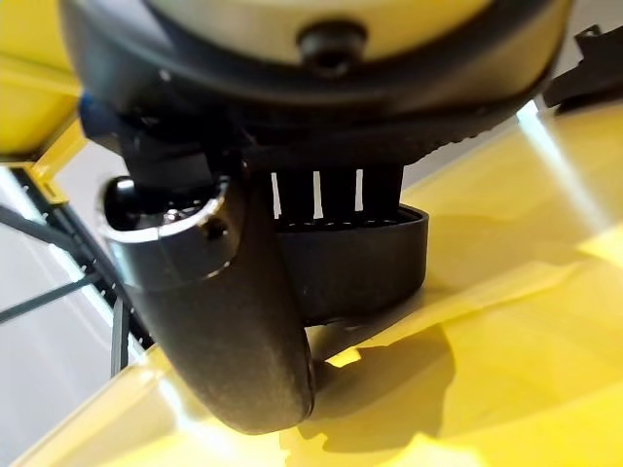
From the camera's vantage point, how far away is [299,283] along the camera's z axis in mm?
102

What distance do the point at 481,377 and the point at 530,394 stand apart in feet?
0.04

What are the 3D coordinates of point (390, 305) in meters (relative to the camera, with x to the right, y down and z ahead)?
(0.034, 0.027, 0.126)

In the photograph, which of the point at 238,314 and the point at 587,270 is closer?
the point at 238,314

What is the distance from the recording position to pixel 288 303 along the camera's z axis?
7.2 cm

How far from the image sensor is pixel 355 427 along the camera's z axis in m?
0.09

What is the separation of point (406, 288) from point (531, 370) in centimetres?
5.4

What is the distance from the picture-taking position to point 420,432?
0.259 ft

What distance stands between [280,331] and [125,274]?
0.04 meters

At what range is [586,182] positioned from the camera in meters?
0.15

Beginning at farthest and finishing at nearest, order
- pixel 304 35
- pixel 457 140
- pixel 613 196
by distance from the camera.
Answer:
1. pixel 613 196
2. pixel 457 140
3. pixel 304 35

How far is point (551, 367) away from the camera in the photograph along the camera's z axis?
74 mm

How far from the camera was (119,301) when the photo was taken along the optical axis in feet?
1.82

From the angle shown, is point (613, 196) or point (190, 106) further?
point (613, 196)

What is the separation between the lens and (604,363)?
6.7 centimetres

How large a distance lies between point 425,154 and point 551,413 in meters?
0.07

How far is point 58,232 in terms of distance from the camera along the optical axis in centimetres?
55.2

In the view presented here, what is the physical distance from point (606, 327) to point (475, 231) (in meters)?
0.10

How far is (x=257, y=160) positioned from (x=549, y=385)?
0.09m

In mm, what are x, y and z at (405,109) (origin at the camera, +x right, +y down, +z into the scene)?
(17, -24, 53)

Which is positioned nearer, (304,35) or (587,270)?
(304,35)

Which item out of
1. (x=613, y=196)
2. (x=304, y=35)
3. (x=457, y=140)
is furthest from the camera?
(x=613, y=196)

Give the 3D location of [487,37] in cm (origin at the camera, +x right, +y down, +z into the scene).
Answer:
(2.5, -3.0, 4.2)
